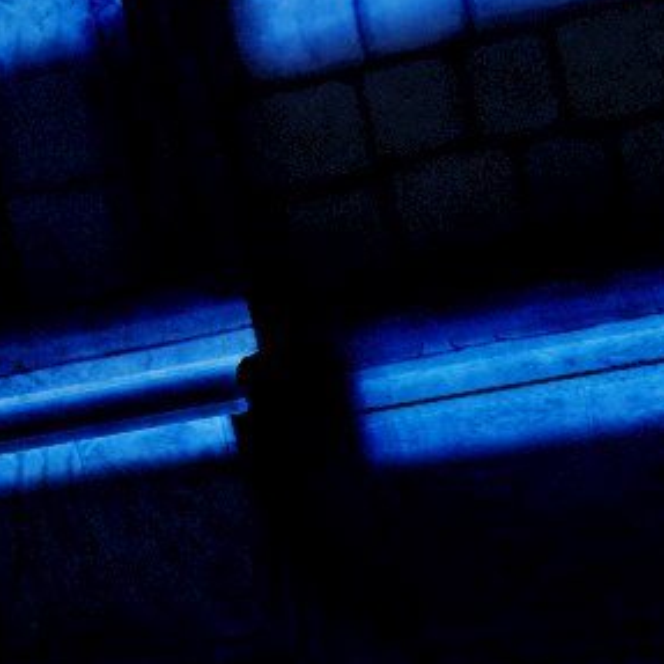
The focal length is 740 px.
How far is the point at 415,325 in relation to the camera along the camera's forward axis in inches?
85.5

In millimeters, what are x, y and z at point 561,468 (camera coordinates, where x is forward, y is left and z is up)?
(2450, -629, -363)

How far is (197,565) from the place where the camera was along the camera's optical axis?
2.03 m

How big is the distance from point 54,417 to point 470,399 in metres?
1.16

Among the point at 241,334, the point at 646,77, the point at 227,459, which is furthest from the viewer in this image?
the point at 646,77

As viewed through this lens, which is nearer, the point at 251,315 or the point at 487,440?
the point at 251,315

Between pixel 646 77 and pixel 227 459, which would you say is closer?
pixel 227 459

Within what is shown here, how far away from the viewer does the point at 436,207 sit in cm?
243

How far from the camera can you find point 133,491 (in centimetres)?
197

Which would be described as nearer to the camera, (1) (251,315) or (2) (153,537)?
(1) (251,315)

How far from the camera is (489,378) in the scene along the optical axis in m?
2.29

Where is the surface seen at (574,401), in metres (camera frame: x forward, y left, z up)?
(2.40, -0.67, -0.17)

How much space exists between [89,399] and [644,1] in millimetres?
1995

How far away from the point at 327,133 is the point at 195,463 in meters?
1.10

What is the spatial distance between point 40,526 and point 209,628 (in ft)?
1.68

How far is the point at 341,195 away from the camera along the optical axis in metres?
2.40

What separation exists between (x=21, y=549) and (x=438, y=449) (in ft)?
4.03

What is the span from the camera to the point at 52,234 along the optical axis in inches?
79.2

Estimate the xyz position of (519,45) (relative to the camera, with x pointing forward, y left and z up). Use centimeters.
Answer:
(234, -57, 90)

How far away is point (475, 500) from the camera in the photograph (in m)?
2.46

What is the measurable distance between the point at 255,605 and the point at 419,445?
0.68 metres

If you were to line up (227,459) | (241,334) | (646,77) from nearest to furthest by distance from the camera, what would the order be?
(241,334) → (227,459) → (646,77)

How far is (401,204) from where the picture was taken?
242cm
